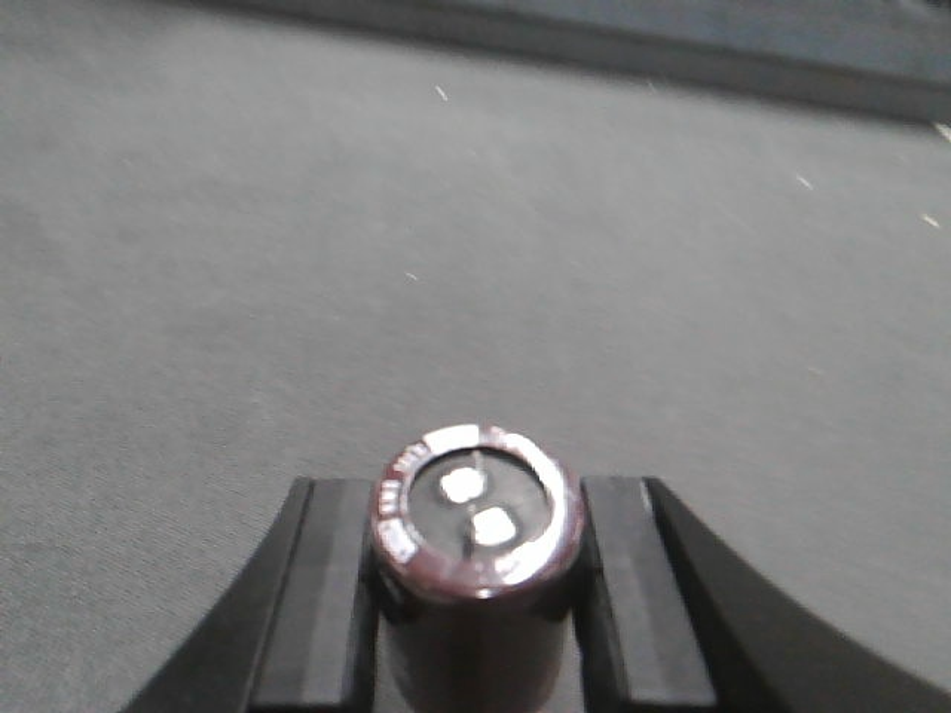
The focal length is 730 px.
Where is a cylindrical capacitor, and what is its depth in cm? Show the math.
Pixel: (477, 516)
Edge pixels: (379, 568), (571, 568)
Size in the image = 571 - 379 = 192 px
Actual size: about 2.5 cm
Distance = focal length * actual size / size in the image = 730 * 2.5 / 192 = 9.5 cm
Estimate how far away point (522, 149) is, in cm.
61.9
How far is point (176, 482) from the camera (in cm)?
32.0
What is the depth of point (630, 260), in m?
0.505
